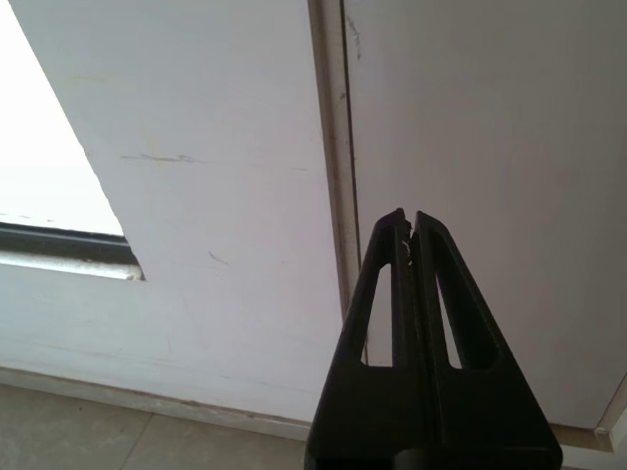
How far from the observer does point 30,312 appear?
1.169 meters

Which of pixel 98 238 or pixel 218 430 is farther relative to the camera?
pixel 218 430

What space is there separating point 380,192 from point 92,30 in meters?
0.432

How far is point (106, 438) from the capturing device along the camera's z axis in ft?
4.204

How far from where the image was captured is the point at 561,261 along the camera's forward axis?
2.236ft

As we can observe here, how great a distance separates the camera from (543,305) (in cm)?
74.5

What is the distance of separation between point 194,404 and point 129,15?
95.4 centimetres

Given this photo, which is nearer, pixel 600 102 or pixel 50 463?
pixel 600 102

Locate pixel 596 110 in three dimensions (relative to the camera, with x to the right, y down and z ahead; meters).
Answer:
(0.341, -0.151, 0.533)

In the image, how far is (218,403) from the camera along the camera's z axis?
1209mm

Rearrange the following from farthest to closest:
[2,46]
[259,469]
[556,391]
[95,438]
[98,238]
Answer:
1. [95,438]
2. [259,469]
3. [98,238]
4. [556,391]
5. [2,46]

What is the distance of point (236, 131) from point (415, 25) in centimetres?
27.9

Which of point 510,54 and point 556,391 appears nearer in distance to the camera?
point 510,54

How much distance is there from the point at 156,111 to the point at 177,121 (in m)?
0.031

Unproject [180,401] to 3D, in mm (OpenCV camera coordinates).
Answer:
(-344, 434, 1255)

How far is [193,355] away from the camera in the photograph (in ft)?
3.572

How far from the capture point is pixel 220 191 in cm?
75.1

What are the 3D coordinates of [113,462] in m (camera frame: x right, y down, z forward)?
(-0.500, 0.576, 1.228)

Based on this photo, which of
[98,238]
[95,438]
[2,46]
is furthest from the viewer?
[95,438]

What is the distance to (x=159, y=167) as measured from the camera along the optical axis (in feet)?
2.473

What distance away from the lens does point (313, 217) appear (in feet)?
2.397

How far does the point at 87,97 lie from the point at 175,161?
14.3 centimetres

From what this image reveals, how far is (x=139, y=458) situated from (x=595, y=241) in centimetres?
117.2
